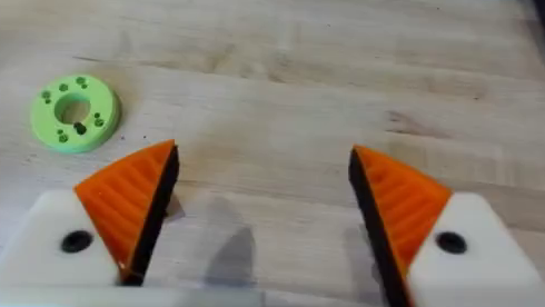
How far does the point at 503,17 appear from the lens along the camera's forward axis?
528 millimetres

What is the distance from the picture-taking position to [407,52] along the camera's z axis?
499 millimetres

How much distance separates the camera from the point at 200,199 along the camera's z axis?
0.42 m

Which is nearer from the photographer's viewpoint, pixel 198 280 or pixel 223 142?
pixel 198 280

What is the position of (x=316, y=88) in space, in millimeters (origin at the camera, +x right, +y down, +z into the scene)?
(51, -76, 473)

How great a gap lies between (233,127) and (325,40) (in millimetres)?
162

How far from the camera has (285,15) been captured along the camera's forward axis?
50.7 centimetres

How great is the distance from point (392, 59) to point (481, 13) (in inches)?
5.69

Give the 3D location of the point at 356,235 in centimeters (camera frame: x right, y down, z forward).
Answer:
(8.4, 8.2, 41.6)

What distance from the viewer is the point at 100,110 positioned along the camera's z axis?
423mm

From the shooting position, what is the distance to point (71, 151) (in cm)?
41.8

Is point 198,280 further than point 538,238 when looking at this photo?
No

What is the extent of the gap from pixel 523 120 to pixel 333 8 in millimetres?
259

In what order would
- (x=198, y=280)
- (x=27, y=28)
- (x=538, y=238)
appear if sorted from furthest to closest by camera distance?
(x=27, y=28)
(x=538, y=238)
(x=198, y=280)

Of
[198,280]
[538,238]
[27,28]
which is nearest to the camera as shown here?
[198,280]

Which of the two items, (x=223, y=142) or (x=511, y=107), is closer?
(x=223, y=142)

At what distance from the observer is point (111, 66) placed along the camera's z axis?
46.5 cm

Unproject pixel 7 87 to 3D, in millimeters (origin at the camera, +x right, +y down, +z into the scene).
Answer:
(-301, -75, 446)

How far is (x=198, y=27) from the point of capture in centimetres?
49.2

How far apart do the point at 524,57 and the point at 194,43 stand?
404mm

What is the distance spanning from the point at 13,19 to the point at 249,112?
1.033 ft

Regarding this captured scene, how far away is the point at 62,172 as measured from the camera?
0.42 metres

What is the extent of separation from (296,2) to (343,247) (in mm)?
307
